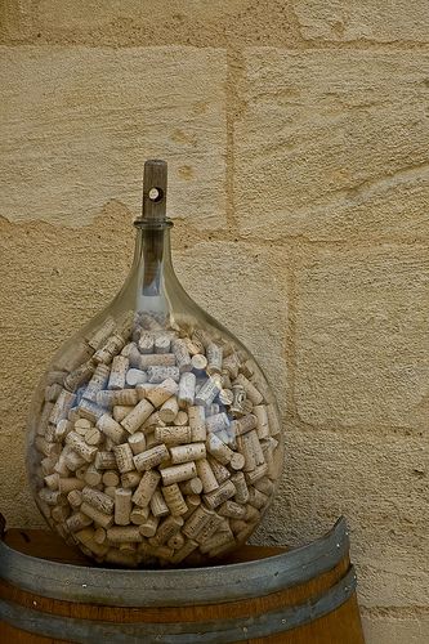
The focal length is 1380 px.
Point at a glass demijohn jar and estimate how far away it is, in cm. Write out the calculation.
Position in the image: (155, 420)
Edge pixels: (151, 161), (155, 563)
Size in pixels = sqrt((155 - 151)^2 + (563 - 161)^2) = 402 px
Real size ≈ 52.0 cm
Depth = focal length * real size / size in pixels = 1380 * 52.0 / 402 = 178.5 cm
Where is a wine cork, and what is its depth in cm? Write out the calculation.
Position in the image: (137, 416)
Edge pixels: (126, 430), (150, 403)
Size in pixels = sqrt((150 - 126)^2 + (430 - 403)^2) = 36 px
Real size ≈ 4.5 cm
Depth = focal length * real size / size in pixels = 1380 * 4.5 / 36 = 172.5 cm
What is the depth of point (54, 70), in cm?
217.1
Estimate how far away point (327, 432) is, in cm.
217.7
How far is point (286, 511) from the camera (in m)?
2.174
